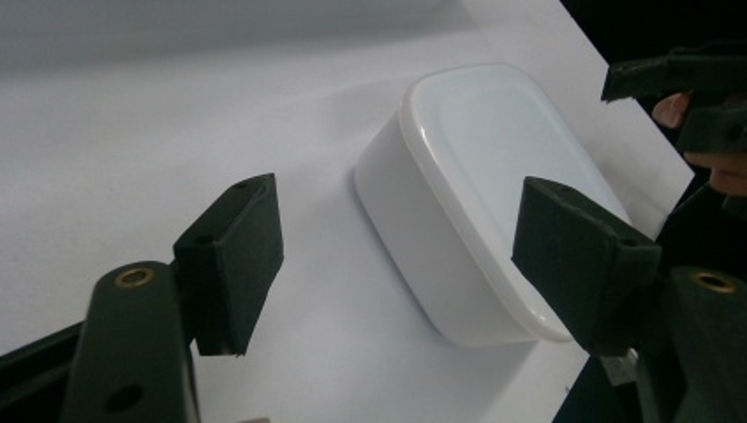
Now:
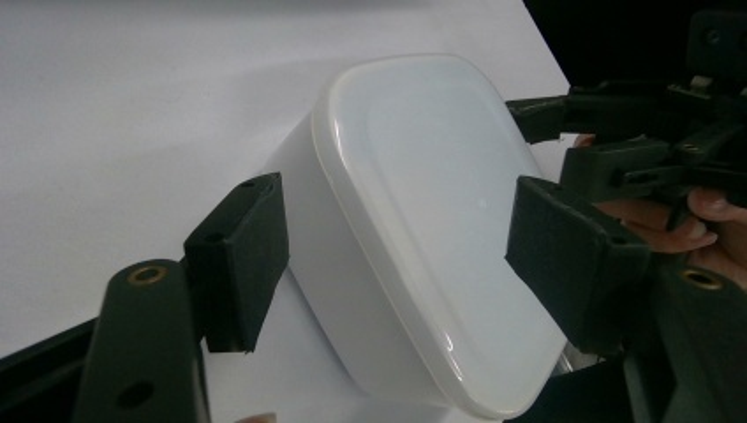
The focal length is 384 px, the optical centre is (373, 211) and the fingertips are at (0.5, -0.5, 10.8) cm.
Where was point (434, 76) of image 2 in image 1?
[489, 81]
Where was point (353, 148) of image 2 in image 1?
[432, 137]
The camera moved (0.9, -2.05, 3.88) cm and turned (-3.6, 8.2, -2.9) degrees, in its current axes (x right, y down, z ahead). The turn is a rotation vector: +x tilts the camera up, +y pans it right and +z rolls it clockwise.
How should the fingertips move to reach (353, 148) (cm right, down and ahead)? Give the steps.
Same point in image 1: (432, 137)
Lens distortion: small
With the camera's turn undone = (432, 137) rotated by (3.6, -8.2, 2.9) degrees = (381, 114)
Shift in y = 114 − 148 = -34 px
Pixels from centre = 114 − 211 = -97 px
Depth = (focal length × move down − pixels from centre × move ahead) / shift = (384 × (-2.05) − (-97) × 3.88) / (-34) = (-787.2 − (-376.36)) / (-34) = -410.84 / (-34) = 12.1 cm
Right of the camera = (x − centre x) × depth / focal length = (353 − 373) × 12.1 / 384 = -0.6 cm
Down from the camera = (y − centre y) × depth / focal length = (148 − 211) × 12.1 / 384 = -2.0 cm
Offset = (right, down, depth) − fingertips = (-0.6, -2.0, 12.1) − (0.5, -0.5, 10.8) = (-1.1, -1.5, 1.3) cm
Would closing now pinch that exact spot? no
